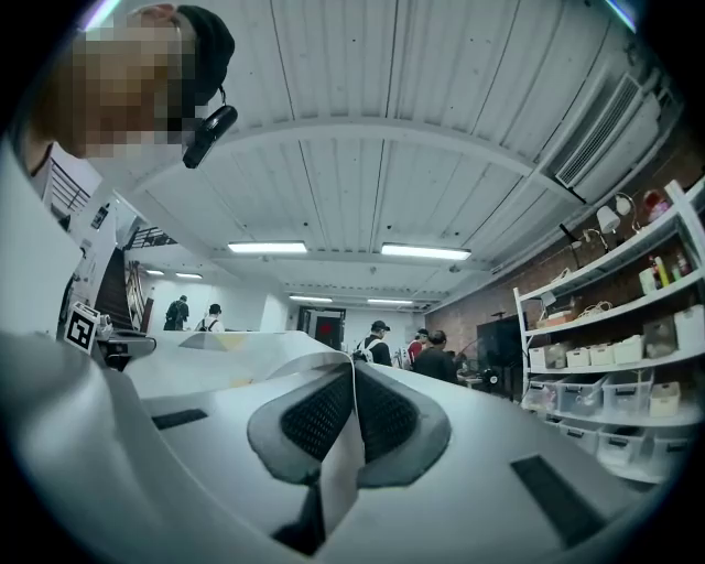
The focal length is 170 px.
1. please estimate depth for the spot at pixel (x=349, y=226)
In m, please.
Approximately 2.288 meters.
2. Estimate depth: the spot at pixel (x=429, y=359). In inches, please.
Roughly 68.3 inches.
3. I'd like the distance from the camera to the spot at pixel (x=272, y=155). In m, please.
1.311 meters or so.
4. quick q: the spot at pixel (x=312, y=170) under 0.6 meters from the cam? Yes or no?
no
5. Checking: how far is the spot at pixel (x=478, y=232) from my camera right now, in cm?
Looks like 203.8 centimeters.
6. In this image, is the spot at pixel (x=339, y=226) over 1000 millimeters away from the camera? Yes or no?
yes
